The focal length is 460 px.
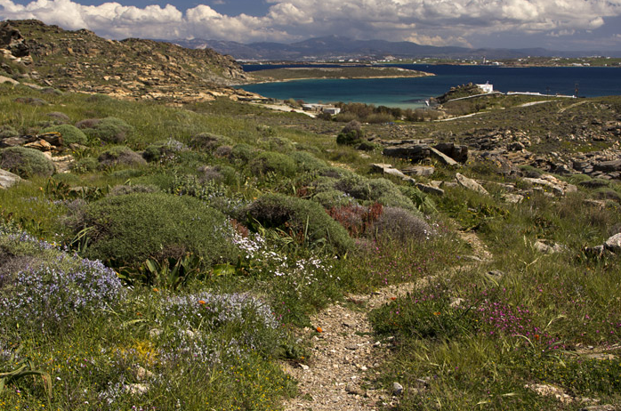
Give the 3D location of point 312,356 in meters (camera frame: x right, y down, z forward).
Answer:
(0.02, 1.56, 4.89)

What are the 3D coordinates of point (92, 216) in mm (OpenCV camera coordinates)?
(-2878, 139, 5937)

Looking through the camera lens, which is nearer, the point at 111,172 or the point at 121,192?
the point at 121,192

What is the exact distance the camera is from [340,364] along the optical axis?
189 inches

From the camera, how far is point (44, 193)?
25.0 ft

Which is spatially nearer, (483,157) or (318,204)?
(318,204)

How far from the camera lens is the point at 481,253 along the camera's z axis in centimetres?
872

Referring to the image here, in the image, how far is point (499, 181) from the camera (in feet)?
55.8

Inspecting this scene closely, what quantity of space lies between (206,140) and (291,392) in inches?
394

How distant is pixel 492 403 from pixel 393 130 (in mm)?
34101

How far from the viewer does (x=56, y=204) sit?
694 cm

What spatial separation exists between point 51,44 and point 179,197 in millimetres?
74358

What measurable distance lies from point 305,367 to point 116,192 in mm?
4671

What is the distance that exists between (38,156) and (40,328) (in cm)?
700

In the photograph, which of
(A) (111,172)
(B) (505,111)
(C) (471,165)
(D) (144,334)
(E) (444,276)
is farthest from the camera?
(B) (505,111)

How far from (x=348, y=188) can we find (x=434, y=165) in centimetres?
789

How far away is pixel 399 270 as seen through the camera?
6.98 m

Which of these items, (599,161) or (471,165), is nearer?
(471,165)

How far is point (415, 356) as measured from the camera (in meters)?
4.60

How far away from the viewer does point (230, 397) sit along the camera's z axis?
11.5ft

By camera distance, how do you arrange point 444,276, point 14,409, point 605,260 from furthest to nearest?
point 605,260 > point 444,276 > point 14,409

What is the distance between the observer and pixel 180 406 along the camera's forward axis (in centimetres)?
323

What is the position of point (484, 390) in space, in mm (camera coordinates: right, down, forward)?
(1474, 1556, 4042)
